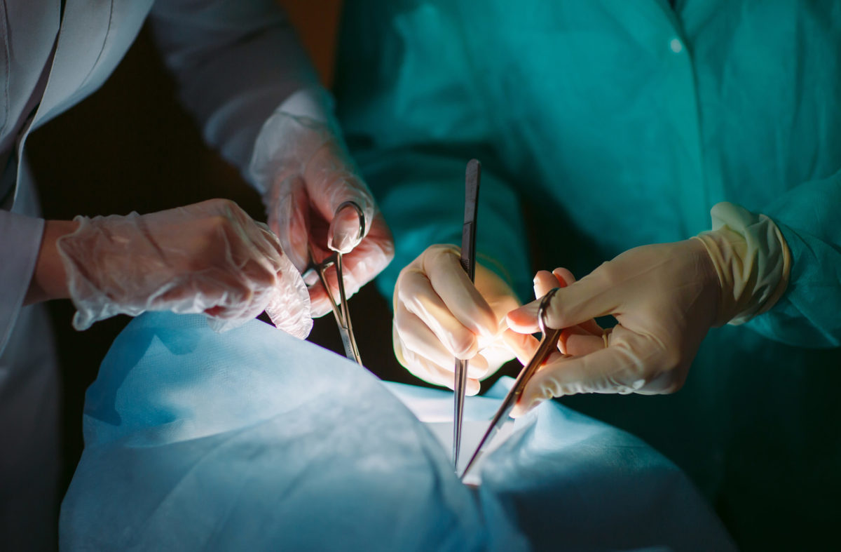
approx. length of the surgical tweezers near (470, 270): 7.3 in
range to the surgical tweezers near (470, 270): 16.1 in
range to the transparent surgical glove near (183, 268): 13.4 in
